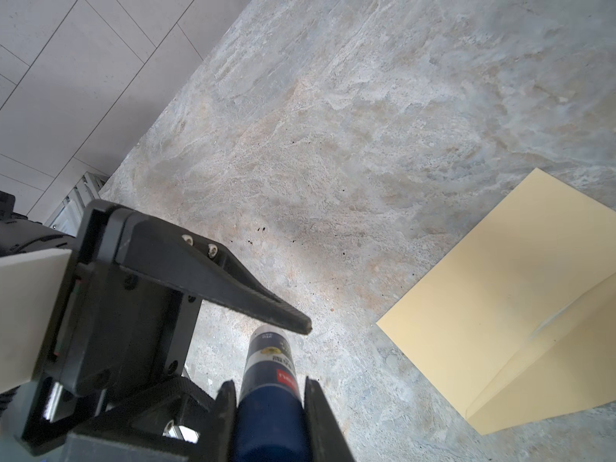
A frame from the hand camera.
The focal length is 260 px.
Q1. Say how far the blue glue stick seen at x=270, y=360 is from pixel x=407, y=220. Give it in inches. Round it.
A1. I'd say 10 inches.

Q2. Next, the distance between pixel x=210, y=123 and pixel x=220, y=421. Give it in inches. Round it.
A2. Around 19 inches, point to point.

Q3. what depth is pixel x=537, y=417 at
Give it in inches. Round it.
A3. That's 10 inches.

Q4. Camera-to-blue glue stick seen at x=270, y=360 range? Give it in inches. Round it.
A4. That's 4 inches.

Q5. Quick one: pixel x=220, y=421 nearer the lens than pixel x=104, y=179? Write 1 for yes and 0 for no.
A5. 1

